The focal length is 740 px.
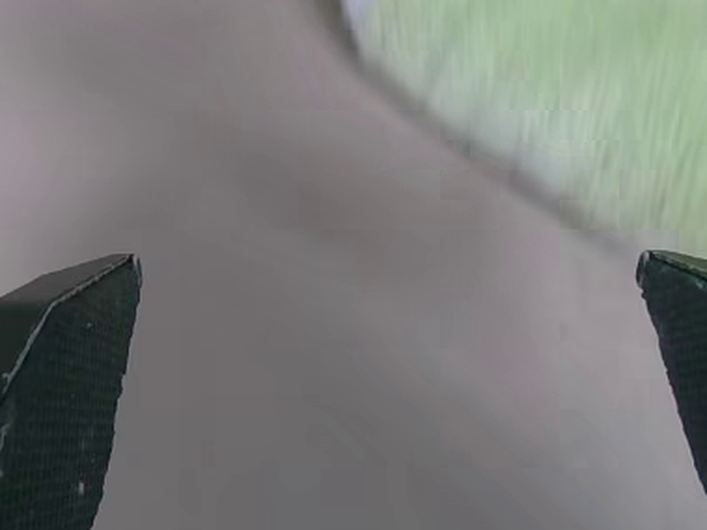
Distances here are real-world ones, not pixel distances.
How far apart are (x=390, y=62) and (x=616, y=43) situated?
0.045 m

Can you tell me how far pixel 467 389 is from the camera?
13.3 cm

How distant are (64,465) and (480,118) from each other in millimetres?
98

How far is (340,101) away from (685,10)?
0.073 meters

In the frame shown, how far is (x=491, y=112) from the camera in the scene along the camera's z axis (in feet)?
0.463

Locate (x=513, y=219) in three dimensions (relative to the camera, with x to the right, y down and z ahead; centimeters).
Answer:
(3.1, -0.9, 14.4)

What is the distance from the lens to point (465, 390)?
0.435 feet

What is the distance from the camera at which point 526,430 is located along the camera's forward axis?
0.427 ft

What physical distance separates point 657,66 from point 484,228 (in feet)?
0.155

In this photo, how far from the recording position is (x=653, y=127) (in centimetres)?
14.1

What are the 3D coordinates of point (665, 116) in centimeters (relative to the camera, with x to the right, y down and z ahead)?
(6.0, -2.9, 14.2)

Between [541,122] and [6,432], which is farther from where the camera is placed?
[541,122]

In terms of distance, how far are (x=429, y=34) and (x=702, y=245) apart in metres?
0.065

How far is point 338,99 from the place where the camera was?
14.6cm

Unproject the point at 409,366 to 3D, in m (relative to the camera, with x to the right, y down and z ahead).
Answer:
(0.010, 0.018, 0.132)

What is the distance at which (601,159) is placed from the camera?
14.0 cm

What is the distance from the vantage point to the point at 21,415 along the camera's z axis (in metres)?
0.066

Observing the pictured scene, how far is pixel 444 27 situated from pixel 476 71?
0.011 meters

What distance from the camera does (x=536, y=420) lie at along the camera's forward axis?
0.131m
